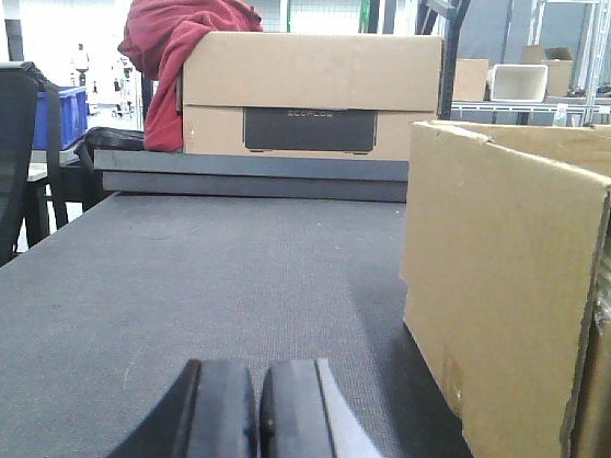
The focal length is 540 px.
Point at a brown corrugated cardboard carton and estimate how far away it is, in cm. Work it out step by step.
Pixel: (264, 93)
Edges: (183, 92), (436, 98)
Apparent size = sqrt((436 - 183)^2 + (98 - 92)^2) = 253 px
Physical size ≈ 44.9 cm
Depth = focal length * physical size / apparent size = 540 * 44.9 / 253 = 95.8 cm
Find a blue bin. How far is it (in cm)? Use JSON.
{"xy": [75, 104], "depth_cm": 158.0}
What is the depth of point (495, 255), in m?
0.288
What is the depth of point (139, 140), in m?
1.266
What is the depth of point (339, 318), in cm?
52.3
